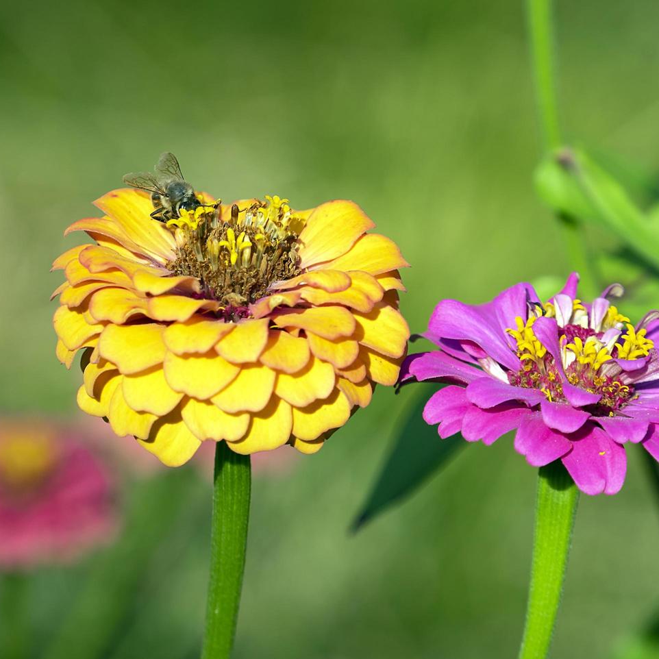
please estimate depth for the blurred pink flower located at (x=14, y=495)
(in inches) -> 18
Jaw opening for the flower center located at (x=580, y=355), in inches? -> 1
please estimate depth for the flower center located at (x=580, y=355)
(in inches) -> 11
How long is it, the yellow zinnia flower located at (x=228, y=320), in inches? -> 2
The green leaf located at (x=622, y=221) vs the yellow zinnia flower located at (x=228, y=320), which is nearer the lens? -> yellow zinnia flower
